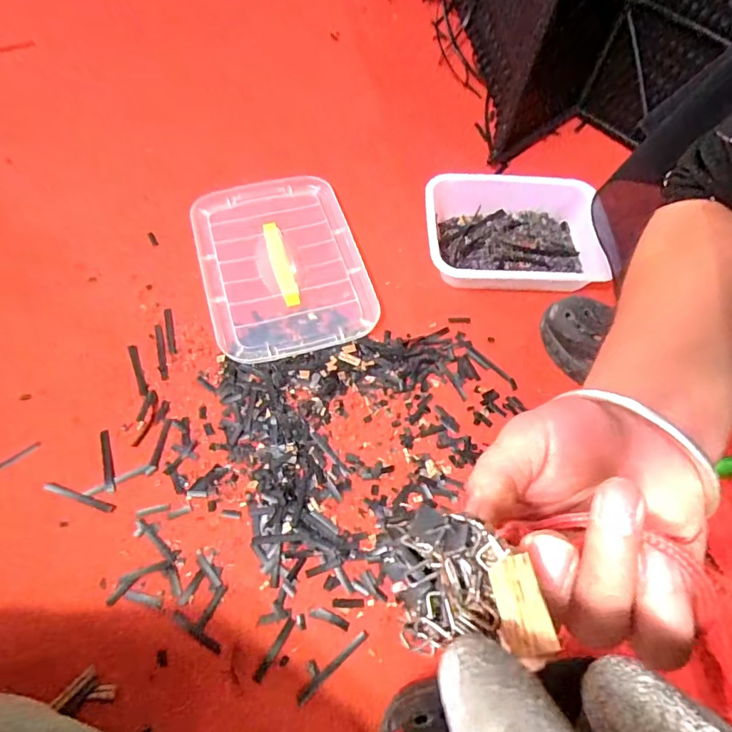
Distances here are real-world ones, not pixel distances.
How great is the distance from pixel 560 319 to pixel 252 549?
1.714 feet

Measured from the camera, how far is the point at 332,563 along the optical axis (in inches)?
22.59

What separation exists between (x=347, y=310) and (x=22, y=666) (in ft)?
1.865

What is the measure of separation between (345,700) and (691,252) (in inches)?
20.52

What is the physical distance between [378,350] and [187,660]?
0.441 meters

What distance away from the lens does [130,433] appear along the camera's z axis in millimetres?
640

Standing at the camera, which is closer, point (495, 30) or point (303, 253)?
point (303, 253)

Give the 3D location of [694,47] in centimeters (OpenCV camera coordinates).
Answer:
(57.0, -55.3, 83.8)

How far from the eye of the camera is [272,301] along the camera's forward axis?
740 millimetres

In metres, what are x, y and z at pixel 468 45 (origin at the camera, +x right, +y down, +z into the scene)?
(0.243, -0.763, 1.148)

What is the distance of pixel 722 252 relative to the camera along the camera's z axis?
0.260 meters

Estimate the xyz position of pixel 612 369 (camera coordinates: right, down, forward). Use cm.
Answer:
(12.0, 0.2, 23.6)

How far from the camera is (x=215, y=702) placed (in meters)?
0.500

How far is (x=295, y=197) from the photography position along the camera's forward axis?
2.855ft

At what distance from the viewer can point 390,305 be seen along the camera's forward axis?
755 mm

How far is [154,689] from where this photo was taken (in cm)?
50.2

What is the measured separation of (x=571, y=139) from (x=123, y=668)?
46.84 inches

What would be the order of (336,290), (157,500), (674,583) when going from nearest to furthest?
(674,583) < (157,500) < (336,290)

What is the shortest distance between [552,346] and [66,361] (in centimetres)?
69.6

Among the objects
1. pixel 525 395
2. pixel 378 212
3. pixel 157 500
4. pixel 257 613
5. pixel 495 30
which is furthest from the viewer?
pixel 495 30

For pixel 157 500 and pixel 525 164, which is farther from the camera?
pixel 525 164

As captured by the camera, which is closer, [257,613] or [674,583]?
[674,583]

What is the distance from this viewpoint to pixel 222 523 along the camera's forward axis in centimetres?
59.0
